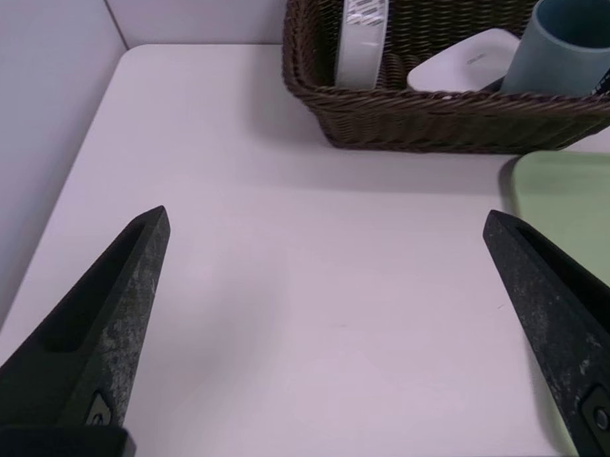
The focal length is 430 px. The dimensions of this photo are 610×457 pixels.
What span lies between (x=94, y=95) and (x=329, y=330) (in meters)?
0.378

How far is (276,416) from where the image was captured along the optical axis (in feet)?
0.980

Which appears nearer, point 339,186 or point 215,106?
point 339,186

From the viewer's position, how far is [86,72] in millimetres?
461

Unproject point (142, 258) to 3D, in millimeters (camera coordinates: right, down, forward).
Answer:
(-38, 7, 99)

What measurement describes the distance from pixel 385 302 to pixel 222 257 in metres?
0.142

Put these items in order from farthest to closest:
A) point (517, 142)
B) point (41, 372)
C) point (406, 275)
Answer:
point (517, 142), point (406, 275), point (41, 372)

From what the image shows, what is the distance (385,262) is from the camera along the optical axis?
0.357 meters

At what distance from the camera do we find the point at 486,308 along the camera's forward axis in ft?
1.095

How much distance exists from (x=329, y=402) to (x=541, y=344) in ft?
0.752

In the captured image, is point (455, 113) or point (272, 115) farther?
point (272, 115)

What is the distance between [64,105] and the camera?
1.419ft

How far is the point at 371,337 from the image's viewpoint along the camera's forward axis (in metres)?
0.325

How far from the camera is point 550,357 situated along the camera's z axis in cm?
9.4

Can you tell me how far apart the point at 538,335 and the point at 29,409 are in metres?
0.103

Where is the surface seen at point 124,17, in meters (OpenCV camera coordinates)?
(-0.214, -0.250, 0.498)

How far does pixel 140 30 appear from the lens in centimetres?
51.1

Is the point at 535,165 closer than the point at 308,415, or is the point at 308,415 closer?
the point at 308,415

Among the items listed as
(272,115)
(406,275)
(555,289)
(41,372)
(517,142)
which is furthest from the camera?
(272,115)

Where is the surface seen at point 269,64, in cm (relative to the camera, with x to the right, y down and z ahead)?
(-4.1, -18.9, 49.3)

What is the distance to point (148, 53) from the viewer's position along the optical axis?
0.513 meters

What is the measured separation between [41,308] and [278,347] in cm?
20.3
